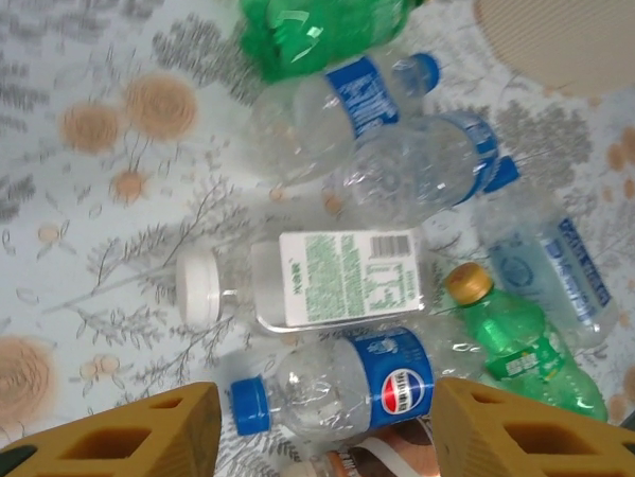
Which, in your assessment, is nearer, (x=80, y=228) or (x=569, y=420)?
(x=569, y=420)

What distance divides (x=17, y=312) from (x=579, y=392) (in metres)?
0.362

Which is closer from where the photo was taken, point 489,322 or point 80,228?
point 80,228

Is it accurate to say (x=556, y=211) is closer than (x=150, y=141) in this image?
No

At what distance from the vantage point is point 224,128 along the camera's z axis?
0.271 meters

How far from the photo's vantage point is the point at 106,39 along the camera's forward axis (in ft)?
0.811

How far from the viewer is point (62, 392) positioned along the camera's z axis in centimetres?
21.3

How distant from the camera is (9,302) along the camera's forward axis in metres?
0.209

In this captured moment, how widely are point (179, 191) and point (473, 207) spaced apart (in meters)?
0.240

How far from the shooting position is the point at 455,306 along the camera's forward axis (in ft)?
1.011

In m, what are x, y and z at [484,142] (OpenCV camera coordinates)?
(0.109, -0.063, 0.272)

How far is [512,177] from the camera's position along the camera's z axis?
32.6 cm

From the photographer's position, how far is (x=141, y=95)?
252 millimetres

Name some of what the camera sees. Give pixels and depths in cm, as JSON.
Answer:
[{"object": "white label", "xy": [333, 277], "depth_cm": 24.5}, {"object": "yellow cap", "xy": [470, 283], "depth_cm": 29.0}, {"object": "blue cola label", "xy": [393, 374], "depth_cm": 23.3}]

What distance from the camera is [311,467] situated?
24.4 centimetres

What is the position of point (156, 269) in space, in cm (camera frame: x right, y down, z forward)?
(-9.3, 1.8, 24.1)

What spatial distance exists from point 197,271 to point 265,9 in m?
0.158

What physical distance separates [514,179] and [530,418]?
0.965 feet
